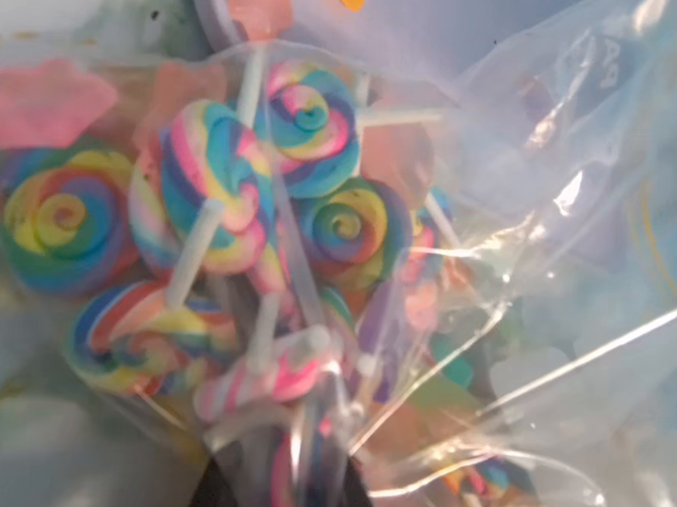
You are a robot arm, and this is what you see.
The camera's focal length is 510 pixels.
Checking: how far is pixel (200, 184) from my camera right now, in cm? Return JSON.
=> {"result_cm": 7.7}
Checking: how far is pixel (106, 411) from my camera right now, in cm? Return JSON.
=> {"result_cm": 9.9}
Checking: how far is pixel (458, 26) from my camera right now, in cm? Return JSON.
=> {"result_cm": 20.3}
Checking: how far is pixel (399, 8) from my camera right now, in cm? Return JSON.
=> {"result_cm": 17.0}
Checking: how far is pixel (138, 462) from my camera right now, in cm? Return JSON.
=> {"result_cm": 10.5}
